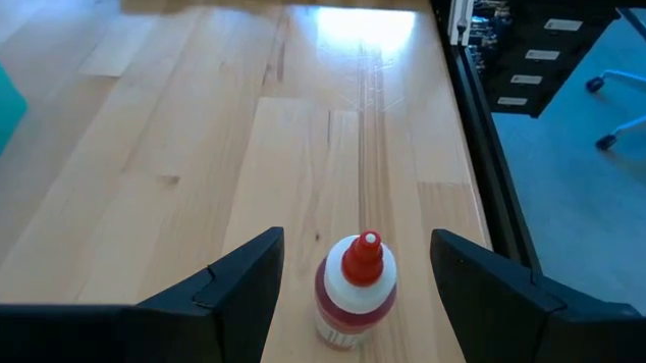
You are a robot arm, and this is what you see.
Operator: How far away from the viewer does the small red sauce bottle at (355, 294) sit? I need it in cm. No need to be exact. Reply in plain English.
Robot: Close to 12 centimeters.
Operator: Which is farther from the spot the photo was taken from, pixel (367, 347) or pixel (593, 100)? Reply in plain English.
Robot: That would be pixel (593, 100).
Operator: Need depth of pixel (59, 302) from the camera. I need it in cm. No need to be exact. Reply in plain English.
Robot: The depth is 20 centimeters.
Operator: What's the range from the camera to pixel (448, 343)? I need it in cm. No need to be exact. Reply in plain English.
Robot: It's 20 centimeters away.
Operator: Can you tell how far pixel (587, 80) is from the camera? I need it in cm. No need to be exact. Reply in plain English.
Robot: Estimated at 166 centimeters.
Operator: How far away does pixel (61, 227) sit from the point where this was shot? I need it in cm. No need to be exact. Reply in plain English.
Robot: It's about 23 centimeters away.
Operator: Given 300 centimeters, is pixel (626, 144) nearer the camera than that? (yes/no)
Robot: Yes
